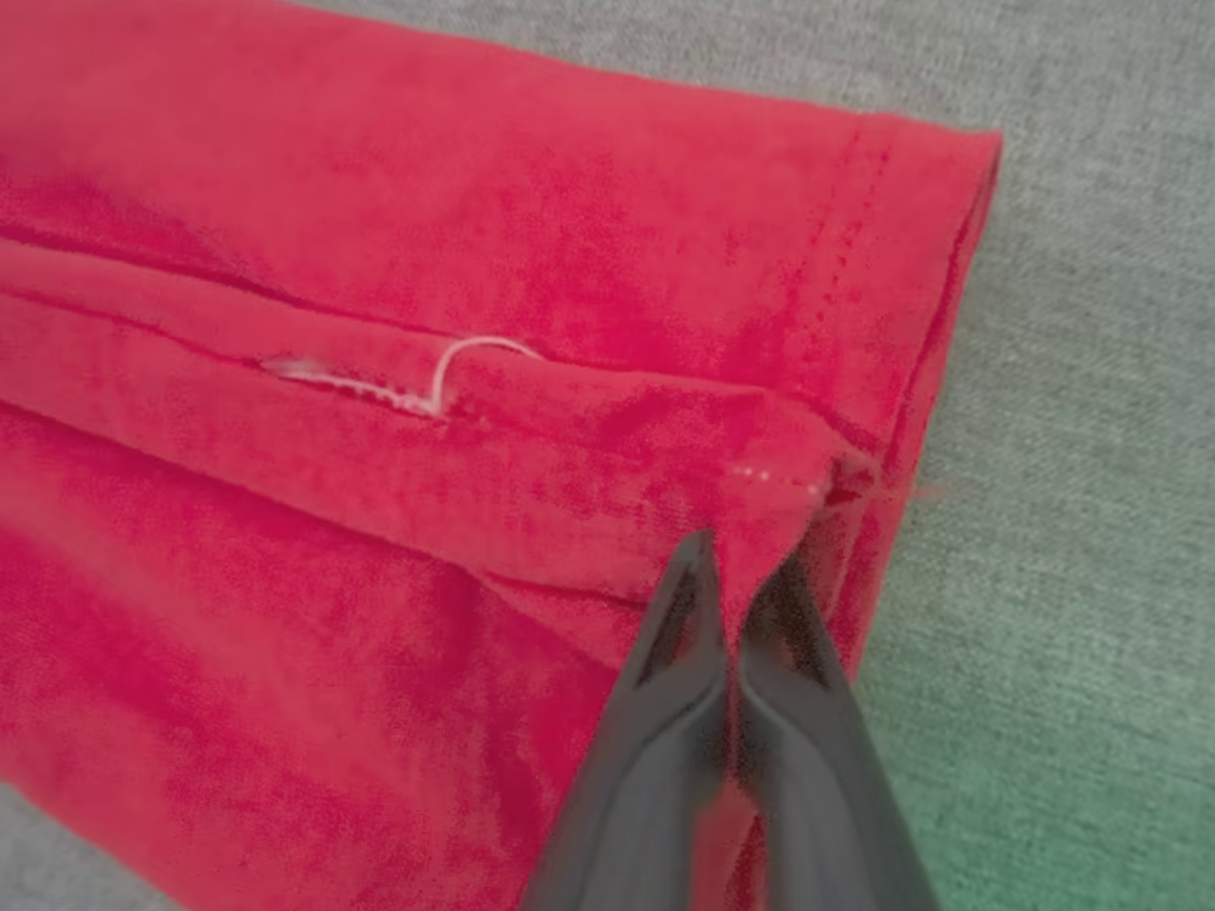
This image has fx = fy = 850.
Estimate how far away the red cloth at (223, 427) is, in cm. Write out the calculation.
Actual size ≈ 12.3 cm
Edge pixels: (136, 868), (306, 9)
Size in pixels = √((306 - 136)² + (868 - 9)²) = 876 px
Distance from the camera = focal length · actual size / size in pixels = 850 · 12.3 / 876 = 11.9 cm
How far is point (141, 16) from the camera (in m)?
0.132
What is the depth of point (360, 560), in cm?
10.8
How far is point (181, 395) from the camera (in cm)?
11.1
